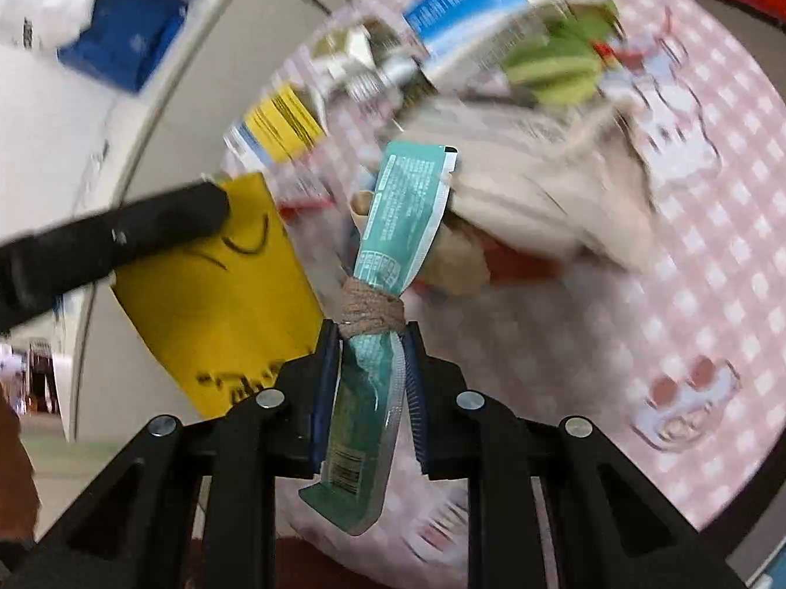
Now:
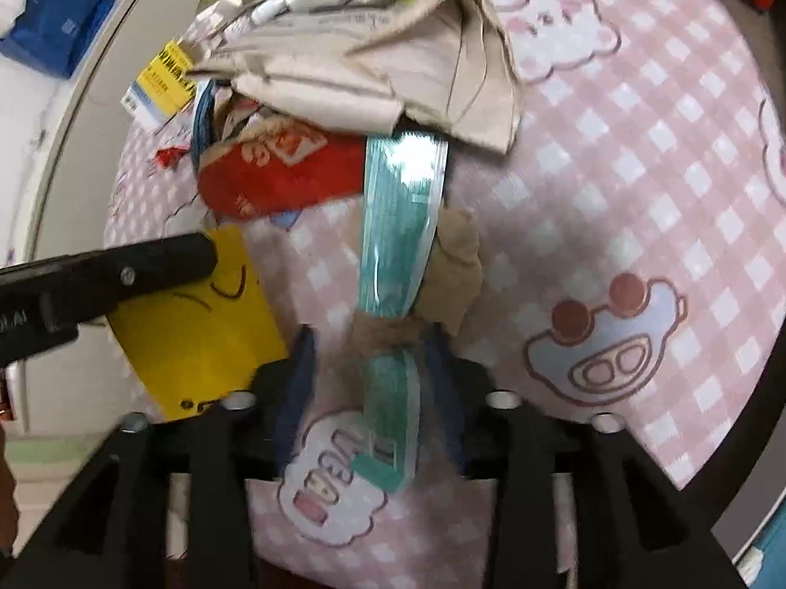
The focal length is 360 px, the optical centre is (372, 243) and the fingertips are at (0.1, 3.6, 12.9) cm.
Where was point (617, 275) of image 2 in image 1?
[698, 359]
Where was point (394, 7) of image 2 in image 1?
[545, 112]
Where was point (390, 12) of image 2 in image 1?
[545, 120]
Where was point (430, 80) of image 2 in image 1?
[595, 207]
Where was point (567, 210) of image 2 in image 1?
[670, 309]
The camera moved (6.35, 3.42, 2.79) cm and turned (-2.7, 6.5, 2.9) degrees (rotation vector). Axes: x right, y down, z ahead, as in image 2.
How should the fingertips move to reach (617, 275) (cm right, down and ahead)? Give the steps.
Same point in image 1: (698, 359)
Lens distortion: too large to triangulate
Estimated depth ~ 11.6 cm
Right of the camera ~ 9.5 cm
Down from the camera ~ 1.3 cm
Offset = (right, down, depth) - fingertips = (9.5, 1.3, 11.6) - (0.1, 3.6, 12.9) = (9.4, -2.3, -1.3) cm
Between the fingers? no
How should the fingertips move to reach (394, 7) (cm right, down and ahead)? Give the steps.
Same point in image 1: (545, 112)
Lens distortion: too large to triangulate
Estimated depth ~ 16.7 cm
Right of the camera ~ 1.2 cm
Down from the camera ~ -13.0 cm
Offset = (right, down, depth) - fingertips = (1.2, -13.0, 16.7) - (0.1, 3.6, 12.9) = (1.1, -16.6, 3.8) cm
Between the fingers? no
